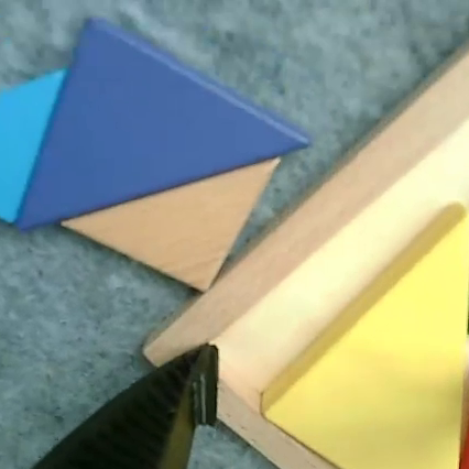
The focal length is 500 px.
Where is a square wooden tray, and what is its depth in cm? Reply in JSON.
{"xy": [346, 209], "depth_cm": 10.3}
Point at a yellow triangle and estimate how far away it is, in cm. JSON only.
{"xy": [378, 396], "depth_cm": 12.0}
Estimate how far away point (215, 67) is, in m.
0.101
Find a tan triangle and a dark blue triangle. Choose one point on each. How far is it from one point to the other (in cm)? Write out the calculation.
Tan triangle: at (185, 221), depth ~ 10.5 cm
Dark blue triangle: at (137, 120), depth ~ 9.6 cm
Offset across the image ~ 2.1 cm
Depth offset = 10.5 - 9.6 = 0.9 cm
Straight-line distance = sqrt(offset across the image**2 + depth offset**2) = sqrt(2.1**2 + 0.9**2) = 2.3 cm
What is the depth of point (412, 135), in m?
0.097
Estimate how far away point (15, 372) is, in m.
0.130
